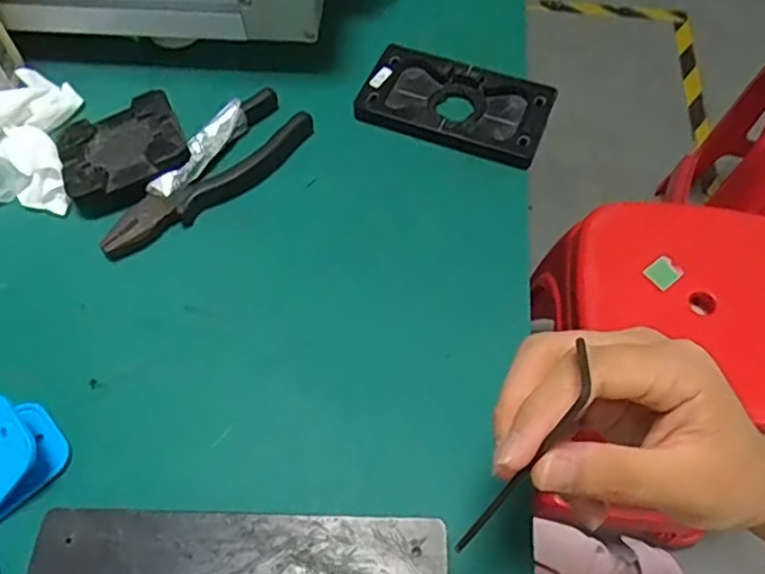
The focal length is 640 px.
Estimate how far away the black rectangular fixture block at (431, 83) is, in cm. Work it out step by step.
Opposite edges: (366, 80), (543, 133)
Physical span ≈ 13.1 cm
Span in the image = √((543 − 366)² + (133 − 80)²) = 185 px
Distance = focal length × physical span / span in the image = 640 × 13.1 / 185 = 45.3 cm
